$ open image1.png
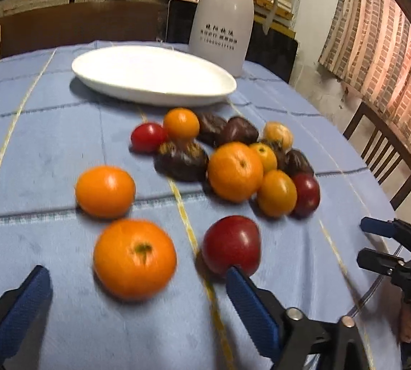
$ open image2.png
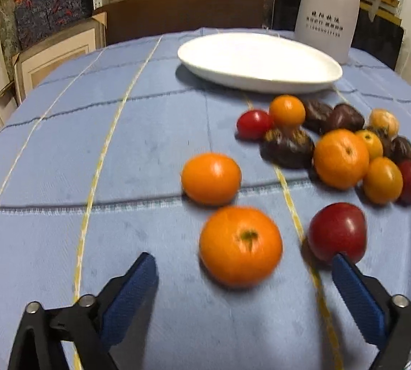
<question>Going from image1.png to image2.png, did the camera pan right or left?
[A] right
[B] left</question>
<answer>B</answer>
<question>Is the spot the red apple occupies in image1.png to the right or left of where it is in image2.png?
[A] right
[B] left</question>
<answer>B</answer>
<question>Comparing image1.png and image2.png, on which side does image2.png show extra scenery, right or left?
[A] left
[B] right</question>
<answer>A</answer>
